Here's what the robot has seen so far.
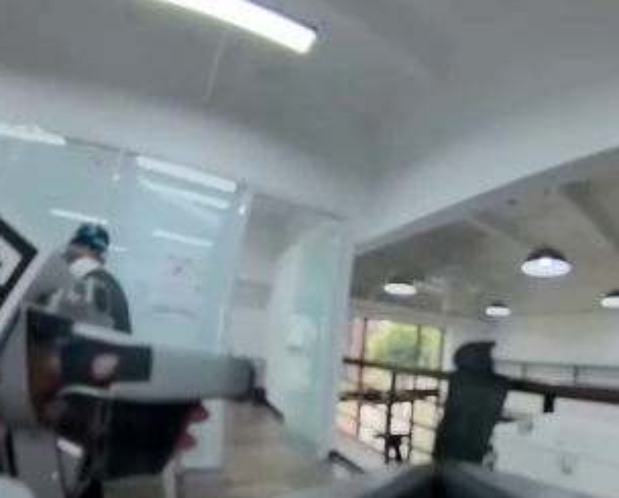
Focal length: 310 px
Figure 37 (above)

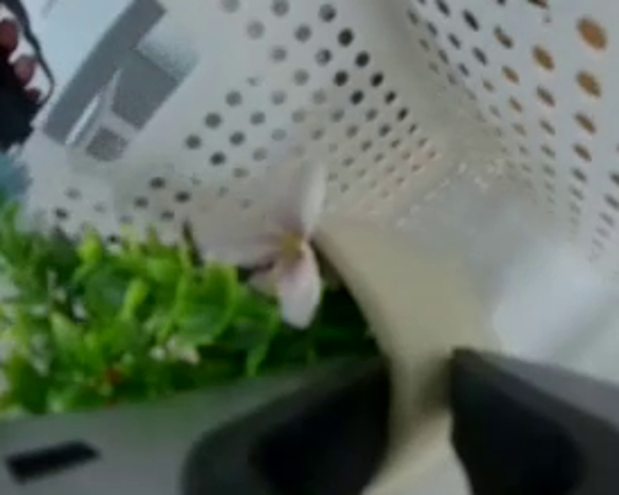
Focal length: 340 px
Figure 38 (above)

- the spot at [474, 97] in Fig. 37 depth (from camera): 6.8 feet
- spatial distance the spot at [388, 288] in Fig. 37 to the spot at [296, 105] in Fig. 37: 11.3 feet
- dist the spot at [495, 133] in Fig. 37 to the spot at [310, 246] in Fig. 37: 8.0 feet
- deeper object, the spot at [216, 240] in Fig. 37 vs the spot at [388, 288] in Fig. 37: the spot at [388, 288] in Fig. 37
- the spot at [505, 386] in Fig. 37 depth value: 3.4 feet
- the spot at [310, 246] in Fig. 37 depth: 12.3 feet
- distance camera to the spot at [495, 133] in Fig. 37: 5.8 feet
